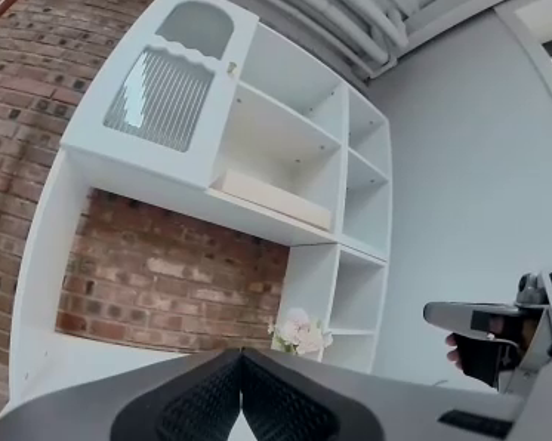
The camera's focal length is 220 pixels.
how far is point column 58, row 357 from the slab @ column 270, row 197 in real life
Measure in millimetres. A rough figure will do.

702

Tell me if point column 199, row 178 is farther away than the slab @ column 270, row 197.

no

Please tell me the depth of point column 284, row 136 as seen from the camera. Measure in millimetres. A rough figure will do.

724

Find the distance between point column 281, row 367 and the camera. Measure in millimetres. A rough figure will do.

85

Let me know the depth of point column 58, row 357. Measure in millimetres. A rough figure will do.

354

Which of point column 247, row 275 and point column 244, row 388 is at the greater distance from the camera?

point column 247, row 275

Tell me the distance between point column 281, row 367 and point column 199, row 178. Measure in millimetres. A rough figure will do.

398

